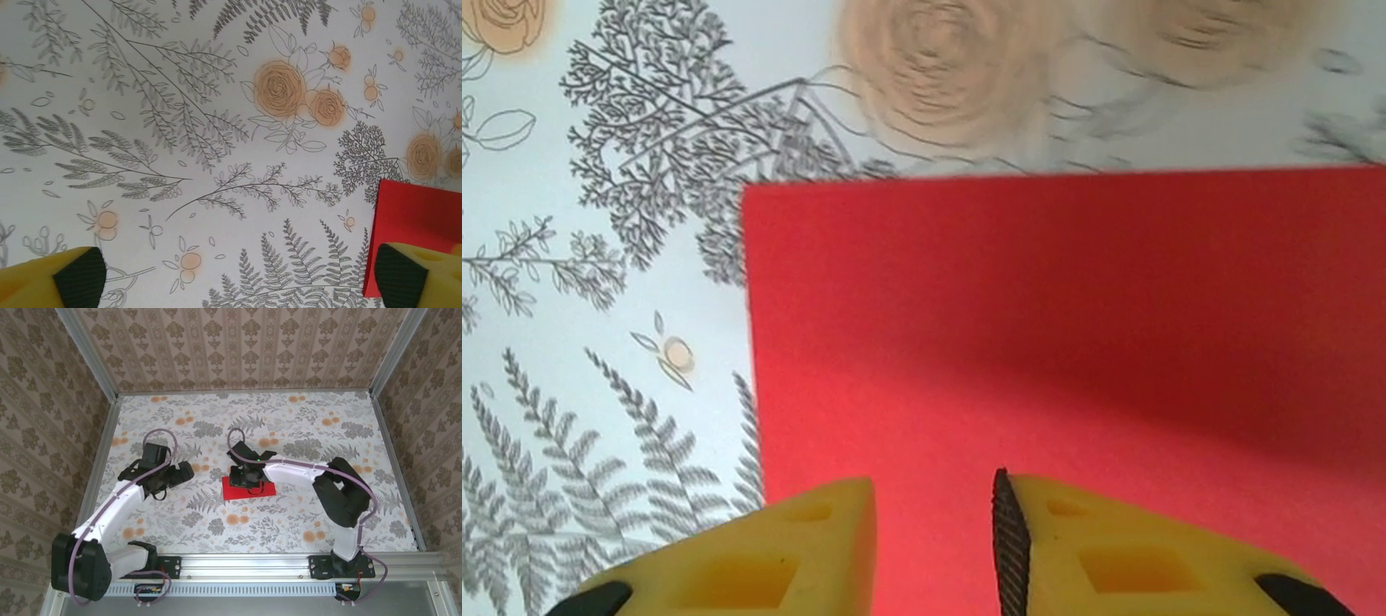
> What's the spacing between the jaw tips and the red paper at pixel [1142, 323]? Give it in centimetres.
approx. 4.4 centimetres
